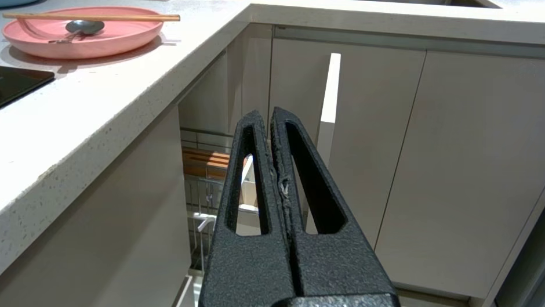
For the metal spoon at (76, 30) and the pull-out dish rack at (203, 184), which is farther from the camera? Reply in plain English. The farther one is the pull-out dish rack.
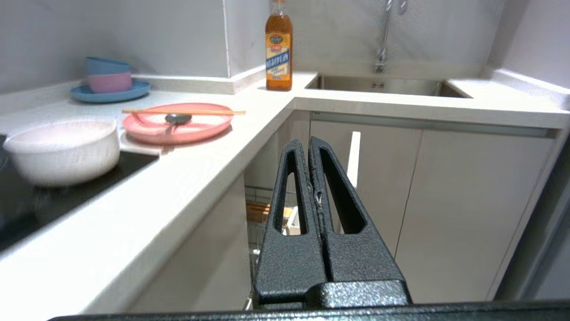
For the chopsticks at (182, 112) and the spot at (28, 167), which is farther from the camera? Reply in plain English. The farther one is the chopsticks at (182, 112).
